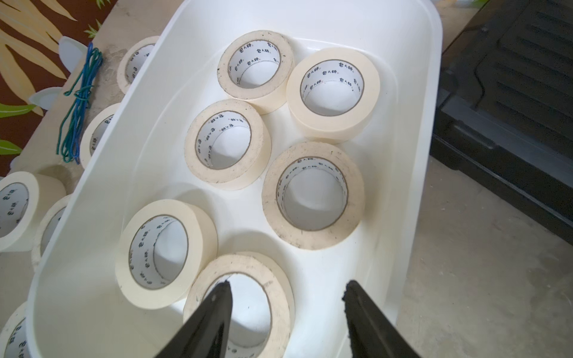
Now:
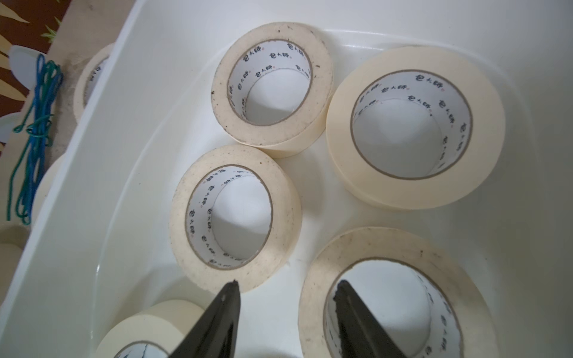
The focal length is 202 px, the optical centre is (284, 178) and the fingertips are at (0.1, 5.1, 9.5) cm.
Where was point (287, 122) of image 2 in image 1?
[264, 86]
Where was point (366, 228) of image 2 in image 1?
[304, 142]
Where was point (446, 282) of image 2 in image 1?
[342, 166]
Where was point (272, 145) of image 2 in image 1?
[254, 99]
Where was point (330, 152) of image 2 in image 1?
[288, 105]
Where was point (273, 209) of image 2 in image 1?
[252, 134]
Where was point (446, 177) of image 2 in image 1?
[348, 114]
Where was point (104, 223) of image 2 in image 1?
[139, 146]
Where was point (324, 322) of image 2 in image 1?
[276, 192]
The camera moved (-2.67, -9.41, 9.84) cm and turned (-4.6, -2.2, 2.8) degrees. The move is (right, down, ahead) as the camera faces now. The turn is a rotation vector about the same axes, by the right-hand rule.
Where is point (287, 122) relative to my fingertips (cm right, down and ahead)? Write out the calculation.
In image 1: (264, 86)
Lens distortion: small, but non-square pixels can throw off triangulation
Depth by eye ≈ 16.7 cm
Right of the camera ≈ 0.2 cm
Down from the camera ≈ -4.4 cm
From the fingertips = (right, down, depth) − fingertips = (0.2, -4.4, 16.7) − (0.1, 5.1, 9.5) = (0.1, -9.5, 7.2) cm
Would the fingertips close on that exact spot? no
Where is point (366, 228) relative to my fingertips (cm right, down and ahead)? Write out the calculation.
In image 1: (304, 142)
Lens distortion: small
With the camera's turn undone = (304, 142) rotated by (4.6, 2.2, -2.8) degrees = (310, 124)
Parallax in y = 124 − 228 = -104 px
Pixels from centre = 124 − 178 = -54 px
Depth = (focal length × move down − pixels from centre × move ahead) ÷ parallax = (202 × (-9.41) − (-54) × 9.84) ÷ (-104) = (-1900.82 − (-531.36)) ÷ (-104) = -1369.46 ÷ (-104) = 13.2 cm
Right of the camera ≈ 5.3 cm
Down from the camera ≈ 3.1 cm
From the fingertips = (right, down, depth) − fingertips = (5.3, 3.1, 13.2) − (0.1, 5.1, 9.5) = (5.2, -2.0, 3.7) cm
Would the fingertips close on that exact spot? no
